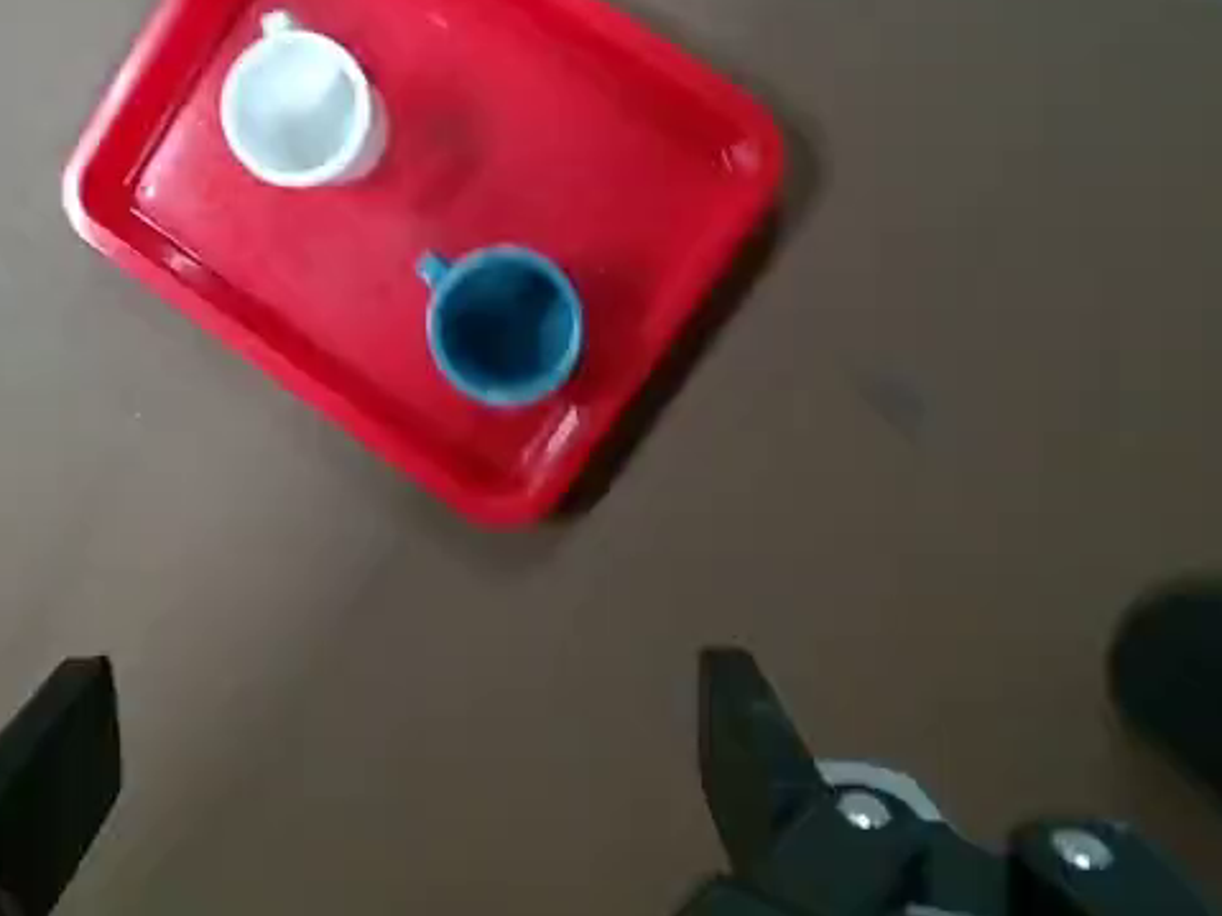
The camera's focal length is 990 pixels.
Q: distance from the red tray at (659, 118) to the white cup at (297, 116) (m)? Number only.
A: 0.193
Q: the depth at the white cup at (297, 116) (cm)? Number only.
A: 50.8
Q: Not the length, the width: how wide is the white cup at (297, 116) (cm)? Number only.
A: 9.0
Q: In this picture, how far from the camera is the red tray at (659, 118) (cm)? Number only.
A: 53.4
